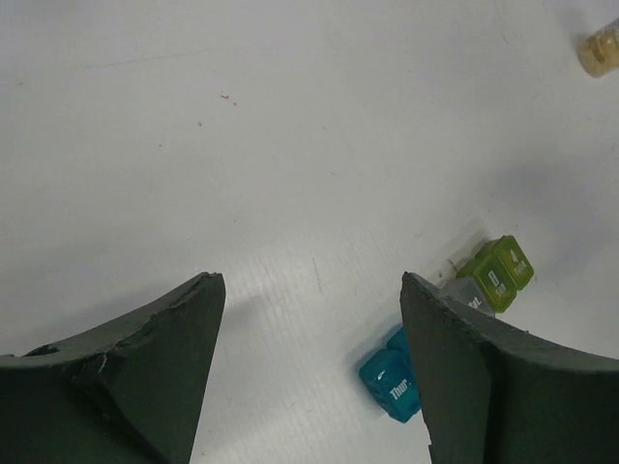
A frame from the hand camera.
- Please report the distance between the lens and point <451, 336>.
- Approx. 93 millimetres.
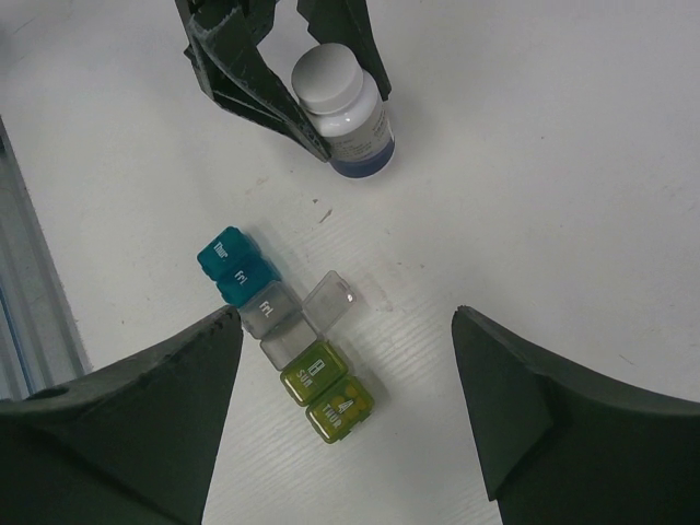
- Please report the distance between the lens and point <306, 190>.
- Approx. 348 millimetres.
